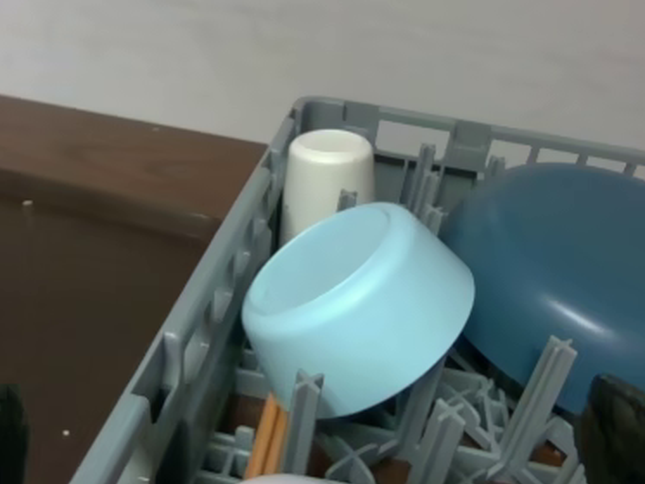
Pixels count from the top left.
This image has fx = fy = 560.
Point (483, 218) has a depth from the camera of 326 mm.
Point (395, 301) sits 238 mm from the camera.
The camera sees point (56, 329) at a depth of 337 mm.
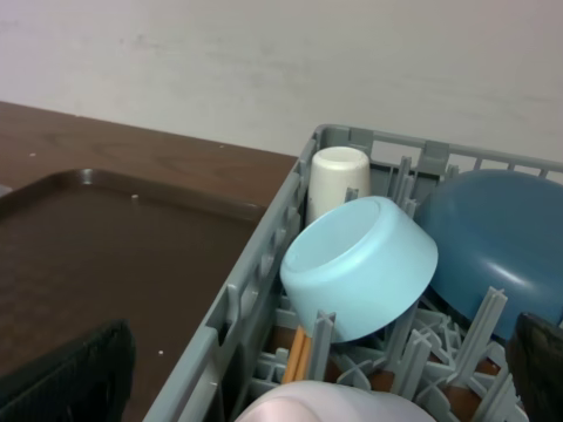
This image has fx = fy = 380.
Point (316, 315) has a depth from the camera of 248 mm.
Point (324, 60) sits 551 mm from the camera.
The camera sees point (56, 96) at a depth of 725 mm.
